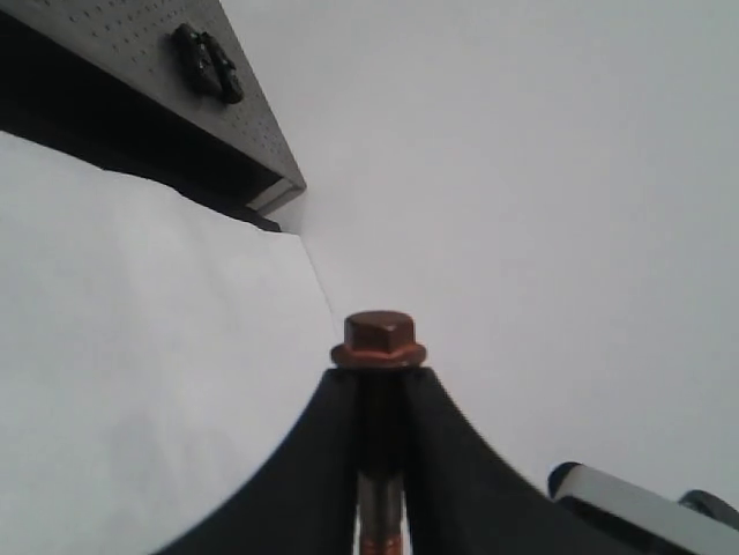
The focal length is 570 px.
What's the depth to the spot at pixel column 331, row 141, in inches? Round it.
34
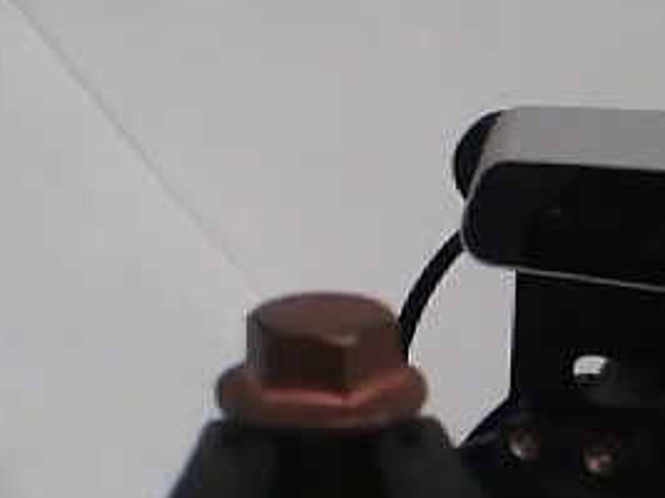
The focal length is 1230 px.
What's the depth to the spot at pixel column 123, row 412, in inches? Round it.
23
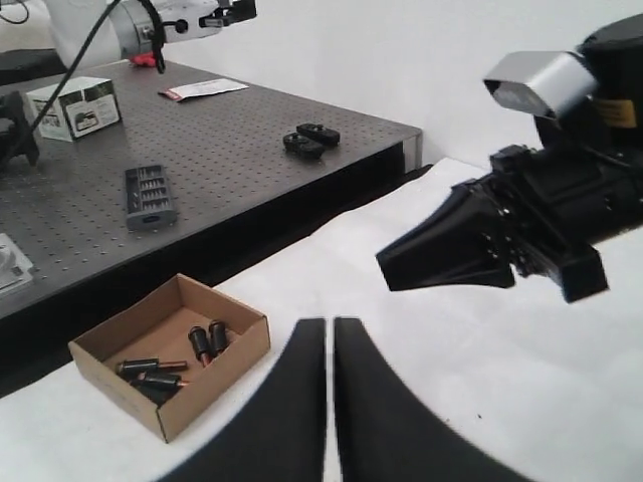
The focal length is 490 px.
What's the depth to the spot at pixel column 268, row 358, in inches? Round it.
22
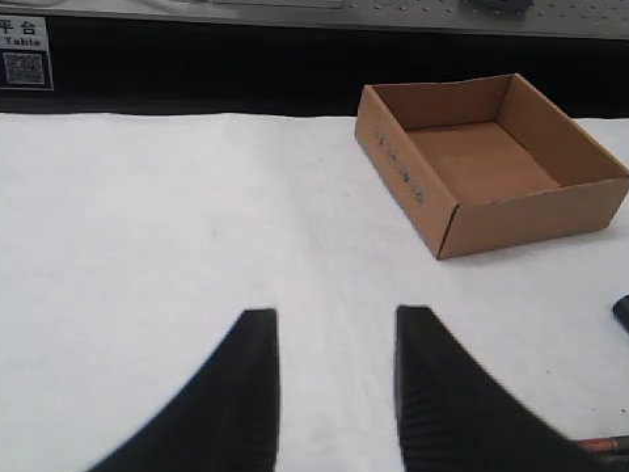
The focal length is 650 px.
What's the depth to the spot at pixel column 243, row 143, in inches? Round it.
20
